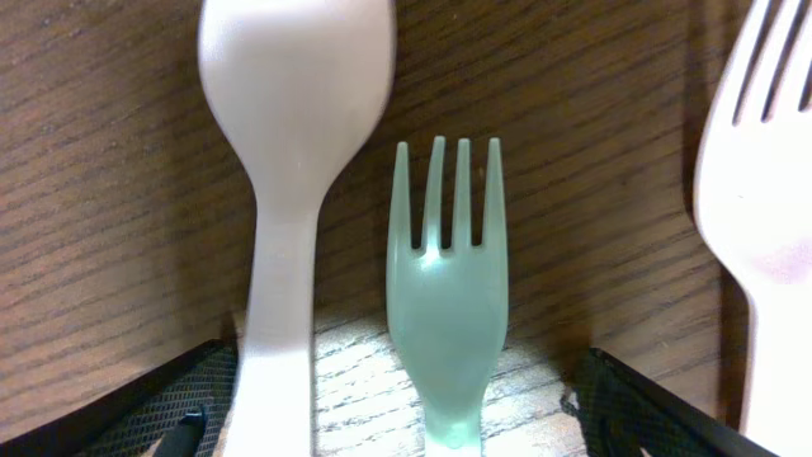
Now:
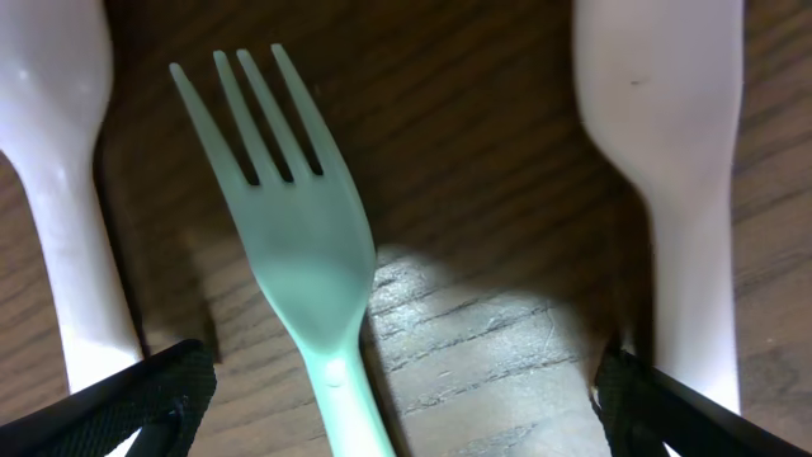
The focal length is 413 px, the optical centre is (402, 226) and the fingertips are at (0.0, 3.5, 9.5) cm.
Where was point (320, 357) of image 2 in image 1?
[442, 418]
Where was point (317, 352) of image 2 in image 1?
[441, 413]
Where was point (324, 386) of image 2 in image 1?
[442, 449]
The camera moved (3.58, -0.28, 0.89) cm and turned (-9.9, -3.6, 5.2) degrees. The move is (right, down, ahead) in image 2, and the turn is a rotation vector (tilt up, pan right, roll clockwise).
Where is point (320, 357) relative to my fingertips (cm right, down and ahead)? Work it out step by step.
Match in image 1: (442, 418)
Lens distortion: small
Without the rotation = (442, 418) rotated by (9.9, 3.6, -5.2) degrees = (478, 333)
Parallax in x = 478 - 320 = 158 px
Pixels from centre = 478 - 402 = 76 px
Depth = (focal length * move right - pixels from centre * move ahead) / parallax = (413 * 3.58 - 76 * 0.89) / 158 = (1478.54 - 67.64) / 158 = 1410.9 / 158 = 8.9 cm
Right of the camera = (x - centre x) * depth / focal length = (320 - 402) * 8.9 / 413 = -1.8 cm
Down from the camera = (y - centre y) * depth / focal length = (357 - 226) * 8.9 / 413 = 2.8 cm
Offset = (right, down, depth) - fingertips = (-1.8, 2.8, 8.9) - (0.0, 3.5, 9.5) = (-1.8, -0.7, -0.6) cm
Would closing now pinch that exact spot? yes
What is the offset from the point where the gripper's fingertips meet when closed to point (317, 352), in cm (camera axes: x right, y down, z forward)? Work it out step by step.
Match in image 1: (441, 413)
Lens distortion: small
Without the rotation = (441, 413) rotated by (9.9, 3.6, -5.2) degrees = (477, 329)
Parallax in x = 477 - 317 = 160 px
Pixels from centre = 477 - 402 = 75 px
Depth = (focal length * move right - pixels from centre * move ahead) / parallax = (413 * 3.58 - 75 * 0.89) / 160 = (1478.54 - 66.75) / 160 = 1411.79 / 160 = 8.8 cm
Right of the camera = (x - centre x) * depth / focal length = (317 - 402) * 8.8 / 413 = -1.8 cm
Down from the camera = (y - centre y) * depth / focal length = (352 - 226) * 8.8 / 413 = 2.7 cm
Offset = (right, down, depth) - fingertips = (-1.8, 2.7, 8.8) - (0.0, 3.5, 9.5) = (-1.8, -0.8, -0.7) cm
Would closing now pinch that exact spot? yes
